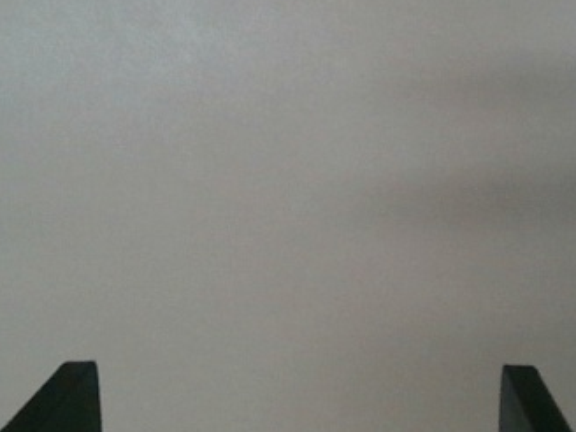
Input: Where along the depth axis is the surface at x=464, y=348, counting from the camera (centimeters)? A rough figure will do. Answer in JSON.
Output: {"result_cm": 56}
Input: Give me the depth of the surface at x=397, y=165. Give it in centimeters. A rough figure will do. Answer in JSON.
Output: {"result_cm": 53}
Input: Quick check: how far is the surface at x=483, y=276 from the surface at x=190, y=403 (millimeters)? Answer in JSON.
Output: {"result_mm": 267}
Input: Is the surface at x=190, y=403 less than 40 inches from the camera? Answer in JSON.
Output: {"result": true}
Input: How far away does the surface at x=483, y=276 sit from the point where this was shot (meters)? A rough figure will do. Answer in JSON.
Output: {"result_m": 0.54}
